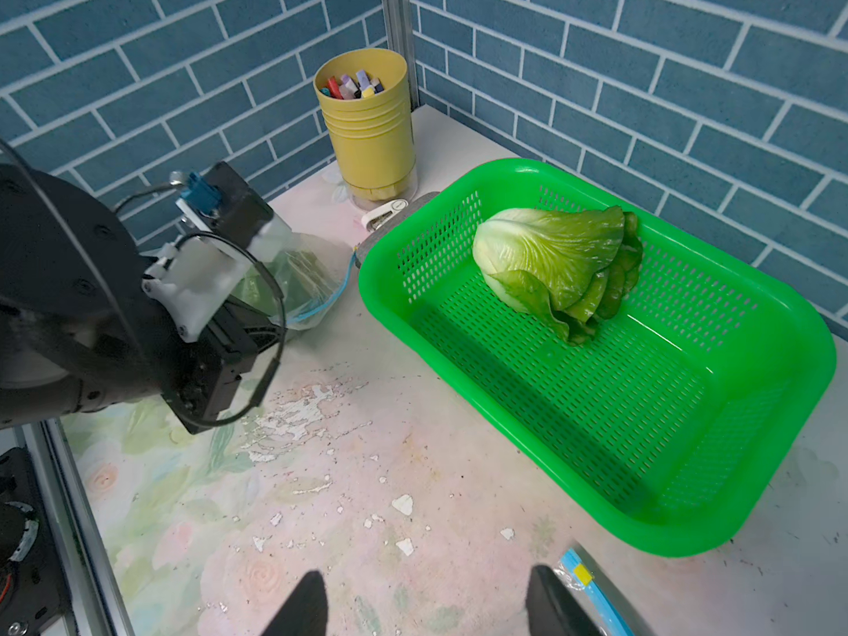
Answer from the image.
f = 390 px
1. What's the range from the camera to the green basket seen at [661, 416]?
0.395 meters.
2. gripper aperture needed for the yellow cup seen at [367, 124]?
0.105 meters.
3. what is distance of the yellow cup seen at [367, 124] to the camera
0.473 meters.
